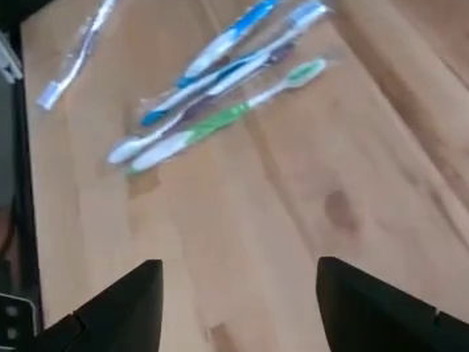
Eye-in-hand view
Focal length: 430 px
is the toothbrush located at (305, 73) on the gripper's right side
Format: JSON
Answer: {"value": true}
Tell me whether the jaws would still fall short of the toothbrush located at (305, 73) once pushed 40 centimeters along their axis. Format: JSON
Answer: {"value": false}
